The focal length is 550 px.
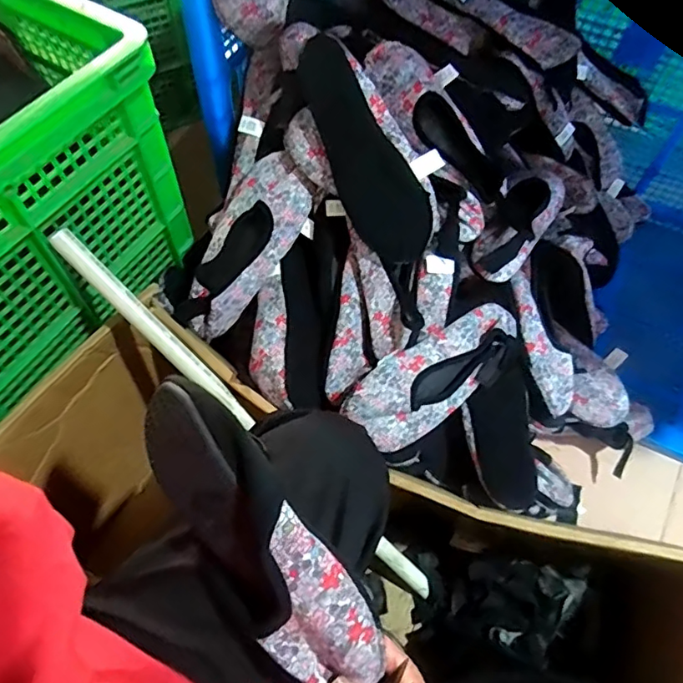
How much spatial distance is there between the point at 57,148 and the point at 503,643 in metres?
0.750

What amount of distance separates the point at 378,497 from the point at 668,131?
951 millimetres

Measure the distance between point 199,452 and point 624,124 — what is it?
3.266 feet

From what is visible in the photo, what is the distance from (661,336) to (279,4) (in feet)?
2.787

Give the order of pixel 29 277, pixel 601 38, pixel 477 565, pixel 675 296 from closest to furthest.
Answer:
pixel 29 277
pixel 477 565
pixel 601 38
pixel 675 296

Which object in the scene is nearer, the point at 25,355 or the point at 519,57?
the point at 25,355

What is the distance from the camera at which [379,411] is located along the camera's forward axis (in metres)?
0.612

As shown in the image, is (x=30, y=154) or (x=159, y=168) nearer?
(x=30, y=154)

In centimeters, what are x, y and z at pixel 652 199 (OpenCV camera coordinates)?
(64.2, -29.2, 112.7)

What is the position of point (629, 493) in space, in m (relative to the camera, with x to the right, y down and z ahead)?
(0.465, 0.246, 0.883)

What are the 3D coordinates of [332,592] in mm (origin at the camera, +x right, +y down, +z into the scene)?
(-5, 155, 337)

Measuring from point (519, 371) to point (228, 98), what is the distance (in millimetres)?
517

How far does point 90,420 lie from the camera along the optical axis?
2.285 feet

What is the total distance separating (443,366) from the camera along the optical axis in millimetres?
643

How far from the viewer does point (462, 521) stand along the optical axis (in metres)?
0.767

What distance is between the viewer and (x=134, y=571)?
403 millimetres

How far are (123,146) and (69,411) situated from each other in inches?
12.55

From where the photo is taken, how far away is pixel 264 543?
32.2cm

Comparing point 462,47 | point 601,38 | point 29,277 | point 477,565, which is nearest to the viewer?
point 29,277

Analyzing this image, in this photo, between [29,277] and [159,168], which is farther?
[159,168]

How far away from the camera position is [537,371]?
681 mm

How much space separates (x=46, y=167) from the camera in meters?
0.538

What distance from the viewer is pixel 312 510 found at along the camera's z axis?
42.1 centimetres
